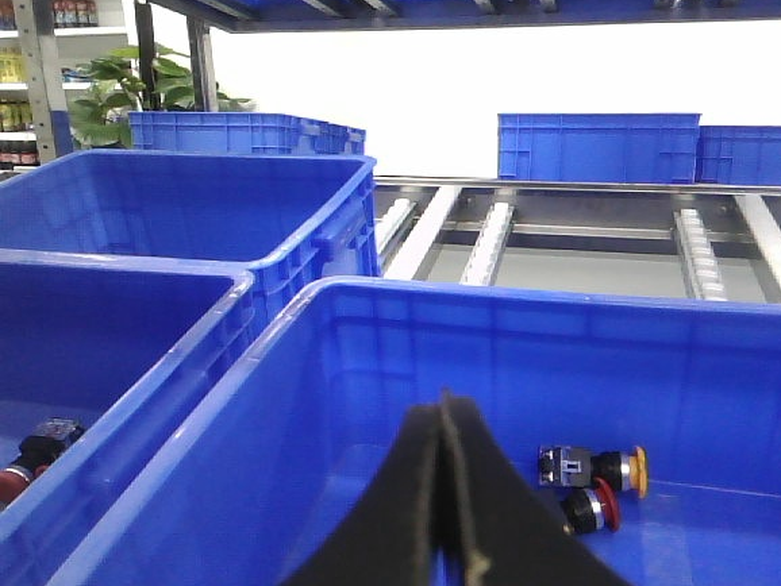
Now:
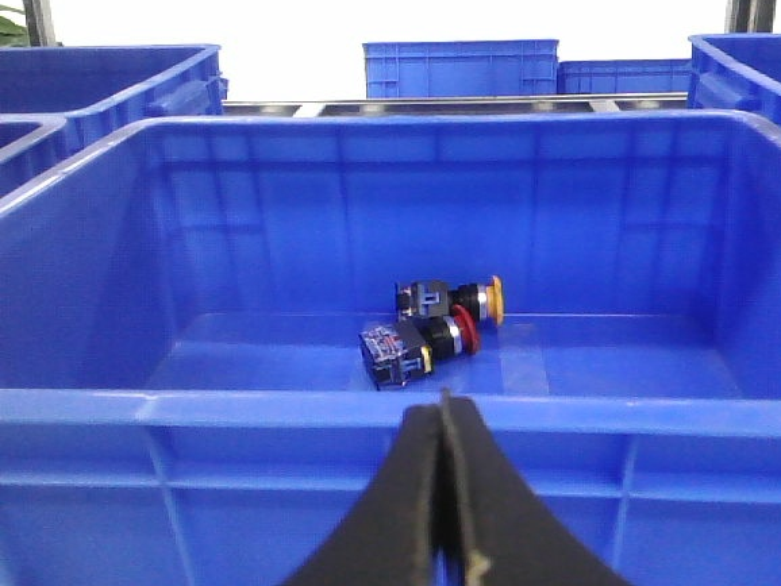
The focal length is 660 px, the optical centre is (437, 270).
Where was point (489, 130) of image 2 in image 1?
[643, 313]
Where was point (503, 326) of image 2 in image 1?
[646, 497]
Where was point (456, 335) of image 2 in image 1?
[597, 511]
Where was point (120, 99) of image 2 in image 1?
[295, 243]
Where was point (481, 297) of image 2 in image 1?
[624, 469]
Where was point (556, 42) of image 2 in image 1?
[698, 116]
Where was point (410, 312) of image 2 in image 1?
[551, 477]
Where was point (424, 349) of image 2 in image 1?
[566, 527]
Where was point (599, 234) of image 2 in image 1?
[753, 417]
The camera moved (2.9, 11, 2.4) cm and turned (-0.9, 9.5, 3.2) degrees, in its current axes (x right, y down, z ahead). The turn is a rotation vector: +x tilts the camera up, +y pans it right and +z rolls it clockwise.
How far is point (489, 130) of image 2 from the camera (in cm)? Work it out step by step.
Same point in image 1: (643, 313)
Lens distortion: small
Without the rotation = (643, 313) rotated by (0.9, -9.5, -3.2) degrees = (529, 293)
Shift in y = 293 - 130 = 163 px
Pixels from centre = 293 - 270 = 23 px
Depth = (focal length * move down - pixels from centre * move ahead) / shift = (660 * 11 - 23 * 2.4) / 163 = (7260 - 55.2) / 163 = 7204.8 / 163 = 44.2 cm
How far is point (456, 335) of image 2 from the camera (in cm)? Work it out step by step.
Same point in image 1: (597, 511)
Lens distortion: small
Without the rotation = (597, 511) rotated by (0.9, -9.5, -3.2) degrees = (496, 487)
Shift in y = 487 - 335 = 152 px
Pixels from centre = 487 - 270 = 217 px
Depth = (focal length * move down - pixels from centre * move ahead) / shift = (660 * 11 - 217 * 2.4) / 152 = (7260 - 520.8) / 152 = 6739.2 / 152 = 44.3 cm
